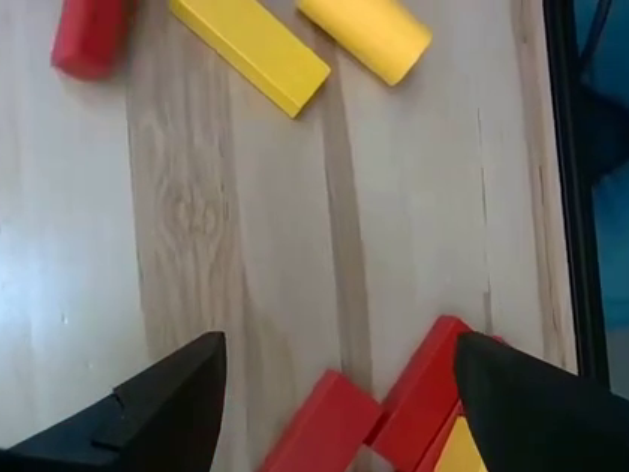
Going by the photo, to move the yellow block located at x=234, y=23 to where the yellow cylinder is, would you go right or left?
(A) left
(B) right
(B)
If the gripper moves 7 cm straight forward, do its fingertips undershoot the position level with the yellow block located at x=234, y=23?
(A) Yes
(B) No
(A)
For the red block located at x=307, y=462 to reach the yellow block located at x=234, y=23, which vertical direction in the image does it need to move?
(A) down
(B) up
(B)
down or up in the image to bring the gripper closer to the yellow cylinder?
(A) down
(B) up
(B)
